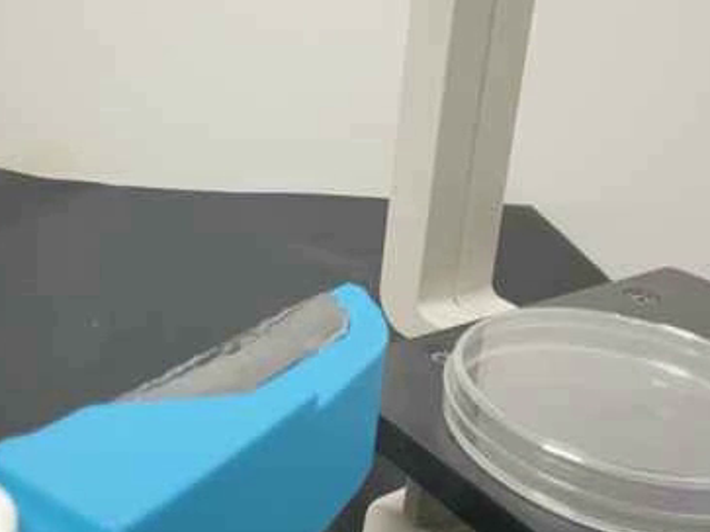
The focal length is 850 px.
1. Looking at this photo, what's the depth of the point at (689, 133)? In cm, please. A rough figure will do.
That's 97 centimetres.
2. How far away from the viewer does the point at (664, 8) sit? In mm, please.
924 millimetres from the camera.
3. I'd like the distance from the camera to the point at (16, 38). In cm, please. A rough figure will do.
I'd say 93 centimetres.
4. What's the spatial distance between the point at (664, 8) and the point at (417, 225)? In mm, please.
It's about 729 millimetres.
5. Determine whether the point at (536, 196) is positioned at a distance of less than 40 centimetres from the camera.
No
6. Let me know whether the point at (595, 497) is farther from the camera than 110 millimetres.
Yes
